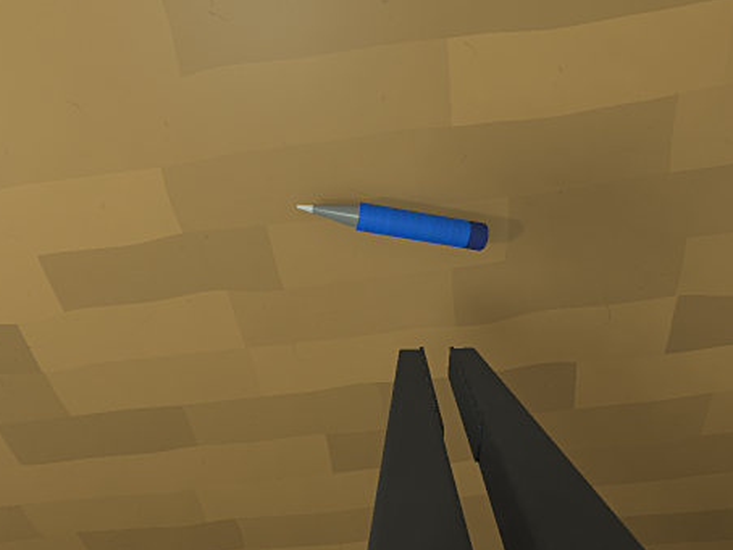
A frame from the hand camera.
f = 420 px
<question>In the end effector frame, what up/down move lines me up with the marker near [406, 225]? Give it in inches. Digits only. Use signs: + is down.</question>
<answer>-0.3</answer>
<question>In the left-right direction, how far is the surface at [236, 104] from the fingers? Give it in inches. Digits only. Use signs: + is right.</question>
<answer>-3.5</answer>
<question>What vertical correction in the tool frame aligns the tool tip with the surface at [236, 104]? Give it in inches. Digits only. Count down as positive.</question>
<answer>-2.8</answer>
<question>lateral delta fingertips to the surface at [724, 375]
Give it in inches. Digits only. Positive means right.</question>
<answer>+9.5</answer>
